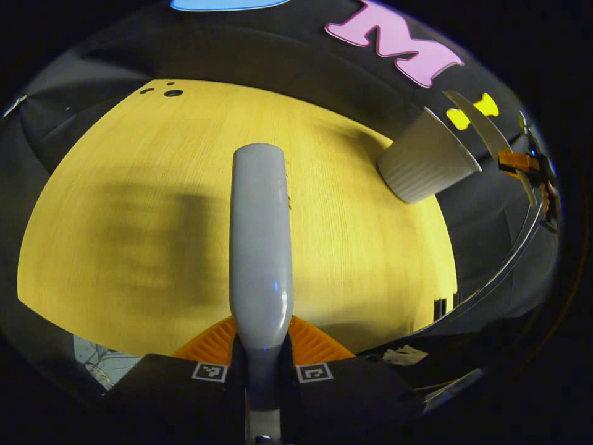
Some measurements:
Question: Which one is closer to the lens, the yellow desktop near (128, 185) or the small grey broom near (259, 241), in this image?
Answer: small grey broom

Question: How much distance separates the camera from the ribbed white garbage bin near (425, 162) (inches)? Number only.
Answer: 14.5

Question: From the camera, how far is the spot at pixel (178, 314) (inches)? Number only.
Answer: 7.1

